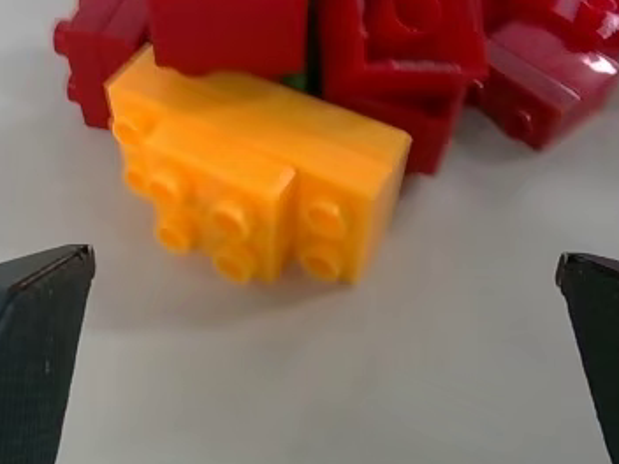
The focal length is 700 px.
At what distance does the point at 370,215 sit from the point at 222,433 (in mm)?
49

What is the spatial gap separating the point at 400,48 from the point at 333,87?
0.66 inches

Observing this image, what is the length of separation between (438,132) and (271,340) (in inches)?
2.28

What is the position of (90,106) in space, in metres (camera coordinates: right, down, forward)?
(-0.056, -0.032, 0.174)

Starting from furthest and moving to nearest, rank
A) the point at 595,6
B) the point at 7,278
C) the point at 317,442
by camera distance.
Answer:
1. the point at 595,6
2. the point at 317,442
3. the point at 7,278

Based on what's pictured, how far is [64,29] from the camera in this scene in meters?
0.162

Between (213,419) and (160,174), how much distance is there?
0.161ft

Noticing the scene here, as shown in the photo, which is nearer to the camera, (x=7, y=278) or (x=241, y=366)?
(x=7, y=278)

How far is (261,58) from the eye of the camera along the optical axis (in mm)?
140

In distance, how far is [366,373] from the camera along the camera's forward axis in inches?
5.29

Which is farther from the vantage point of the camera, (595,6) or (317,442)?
(595,6)

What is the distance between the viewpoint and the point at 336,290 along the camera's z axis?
0.148m

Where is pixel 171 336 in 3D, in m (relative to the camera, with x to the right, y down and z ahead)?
(-0.028, 0.021, 0.140)

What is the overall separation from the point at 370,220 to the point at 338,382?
1.26 inches

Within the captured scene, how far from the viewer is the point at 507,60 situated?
17.8 centimetres

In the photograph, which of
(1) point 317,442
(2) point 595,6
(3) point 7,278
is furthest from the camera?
(2) point 595,6

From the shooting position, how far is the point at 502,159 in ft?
0.585

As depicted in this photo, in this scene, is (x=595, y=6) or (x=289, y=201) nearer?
(x=289, y=201)

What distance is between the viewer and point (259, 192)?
130 millimetres

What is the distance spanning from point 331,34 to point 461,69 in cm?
2.8

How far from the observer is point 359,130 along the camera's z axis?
0.141 m

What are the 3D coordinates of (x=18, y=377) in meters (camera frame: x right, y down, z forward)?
(-0.031, 0.015, 0.071)

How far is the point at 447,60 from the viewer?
14.7cm
